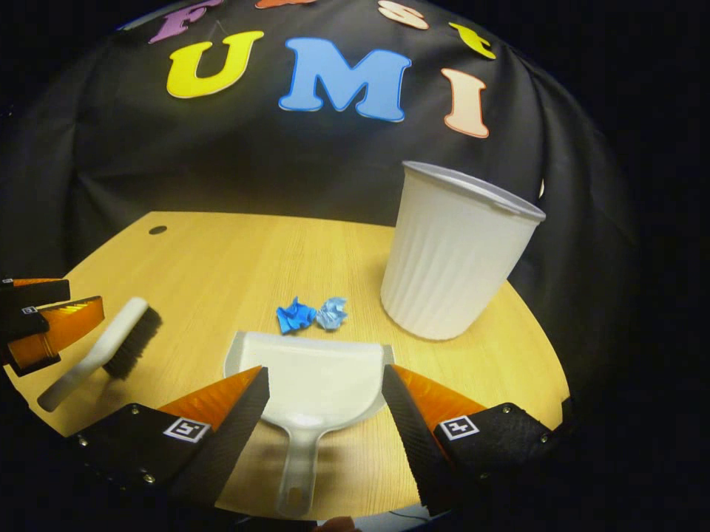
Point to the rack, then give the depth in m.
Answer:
Not visible
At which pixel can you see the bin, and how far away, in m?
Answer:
(455,251), 0.216 metres
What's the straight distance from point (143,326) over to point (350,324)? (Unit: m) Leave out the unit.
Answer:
0.267
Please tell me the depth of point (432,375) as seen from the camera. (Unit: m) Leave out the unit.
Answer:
0.257
